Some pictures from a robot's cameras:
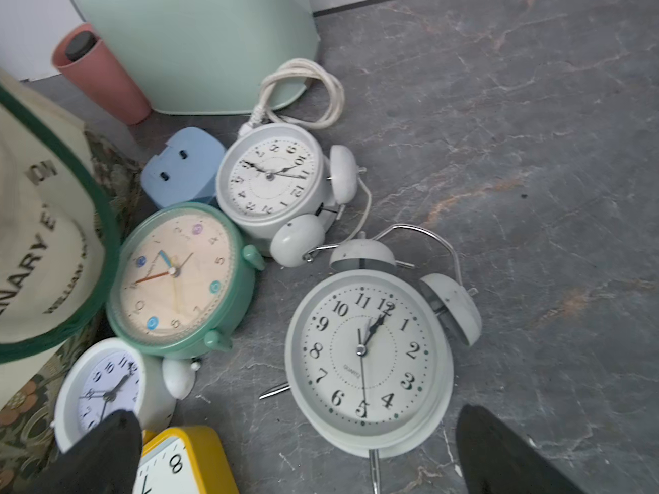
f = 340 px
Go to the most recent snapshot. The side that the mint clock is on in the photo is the left.
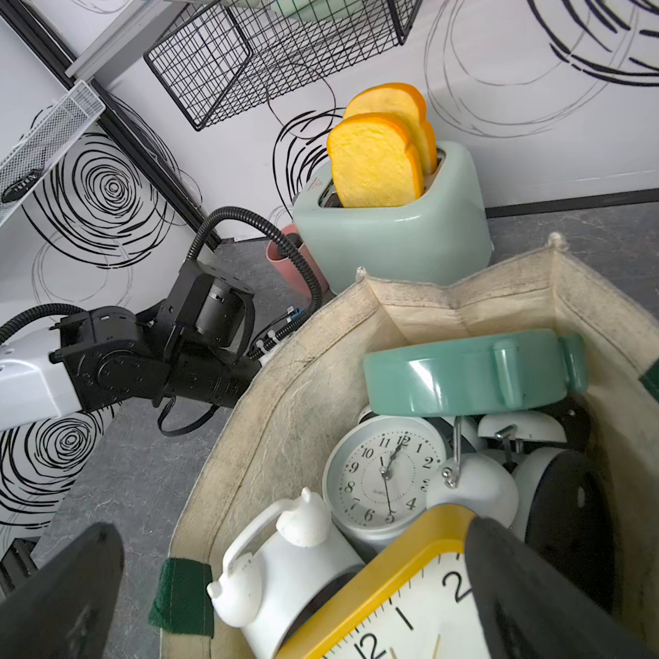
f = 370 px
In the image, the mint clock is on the right.
